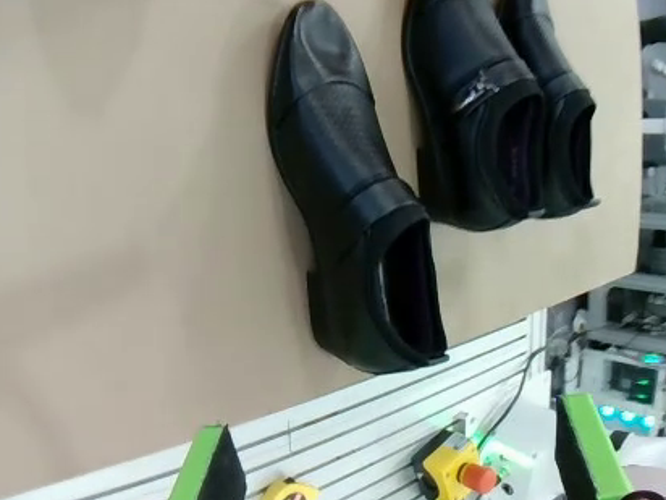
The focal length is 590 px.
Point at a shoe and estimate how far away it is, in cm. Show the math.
Position in the image: (374, 305)
Opposite edges: (308, 3), (393, 370)
Span in the image = sqrt((393 - 308)^2 + (370 - 3)^2) = 377 px
Real span: about 26.4 cm
Distance = focal length * real span / span in the image = 590 * 26.4 / 377 = 41.3 cm
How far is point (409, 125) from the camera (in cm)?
50.4
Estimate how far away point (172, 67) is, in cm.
34.4
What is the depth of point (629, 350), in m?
2.687
